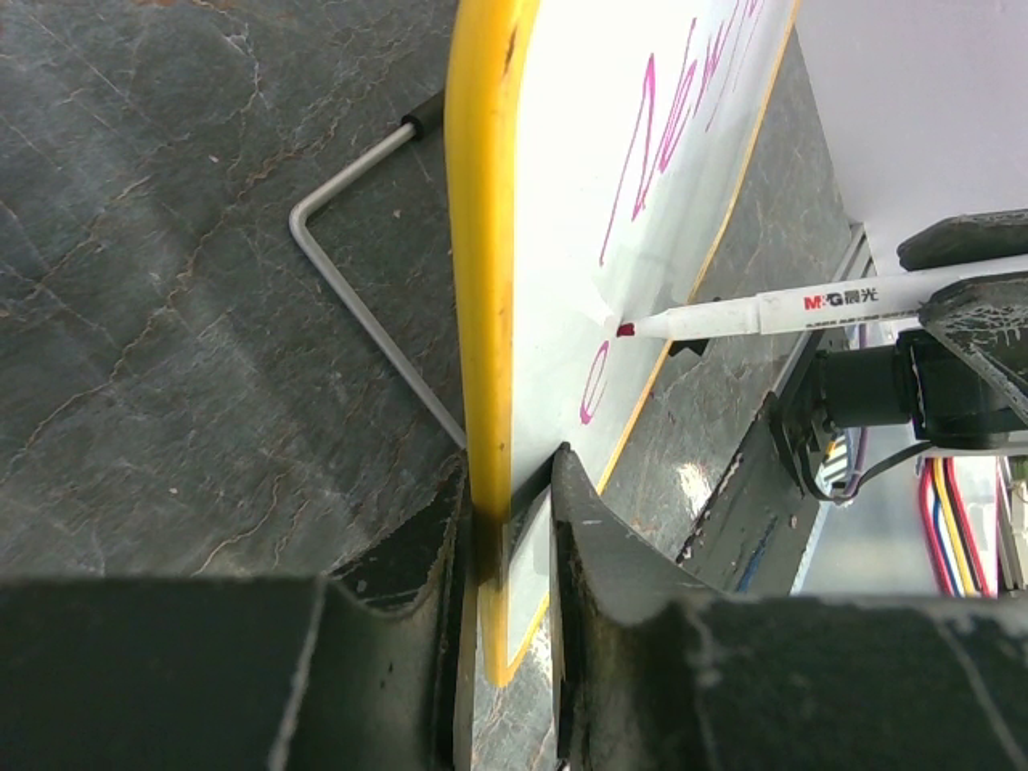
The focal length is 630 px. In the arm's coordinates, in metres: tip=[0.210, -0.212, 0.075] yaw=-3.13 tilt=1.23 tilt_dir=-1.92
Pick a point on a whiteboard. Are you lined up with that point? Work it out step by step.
Whiteboard: pixel (636, 100)
Where the gripper would land if lowered straight down: (355, 483)
Error right in the picture ≈ -0.026 m (measured parallel to the ground, though from here the point appears right of the landing spot)
Error up in the picture ≈ 0.056 m
Picture right, in the arm's axes = (cos(yaw), sin(yaw)) = (cos(-3.13), sin(-3.13)) = (-1.000, -0.012)
Picture up, in the arm's axes = (-sin(yaw), cos(yaw)) = (0.012, -1.000)
Move = error right * picture right + error up * picture up = -0.026 * (-1.000, -0.012) + 0.056 * (0.012, -1.000) = (0.027, -0.056) m
New position = tip + move = (0.210, -0.212) + (0.027, -0.056) = (0.237, -0.268) m
Length of the move = sqrt(0.027^2 + (-0.056)^2) = 0.062 m
Lined up (within 0.02 m)? 0.062 >= 0.02, so no
